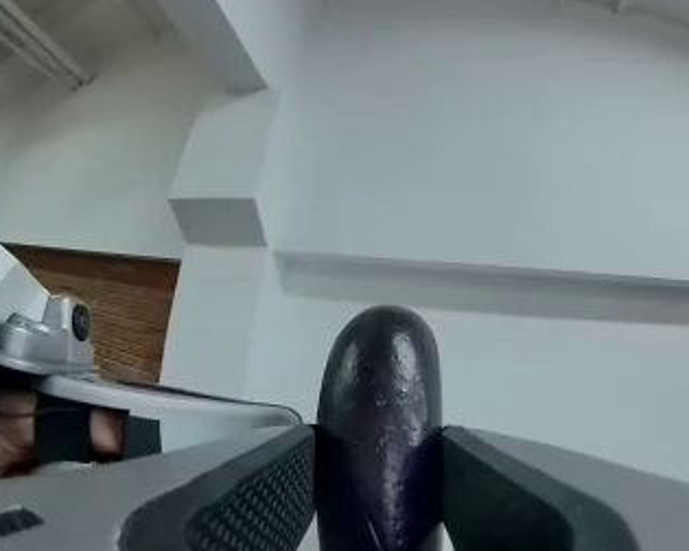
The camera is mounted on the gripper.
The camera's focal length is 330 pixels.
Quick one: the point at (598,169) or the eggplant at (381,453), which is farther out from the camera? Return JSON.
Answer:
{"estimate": "point at (598,169)"}
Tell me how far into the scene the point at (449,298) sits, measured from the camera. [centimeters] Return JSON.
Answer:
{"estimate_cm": 125.8}
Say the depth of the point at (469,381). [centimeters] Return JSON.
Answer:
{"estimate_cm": 116.8}
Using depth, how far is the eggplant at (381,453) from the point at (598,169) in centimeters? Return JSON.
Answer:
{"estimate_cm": 147.5}
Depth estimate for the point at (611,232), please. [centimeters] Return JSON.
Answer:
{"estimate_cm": 100.0}
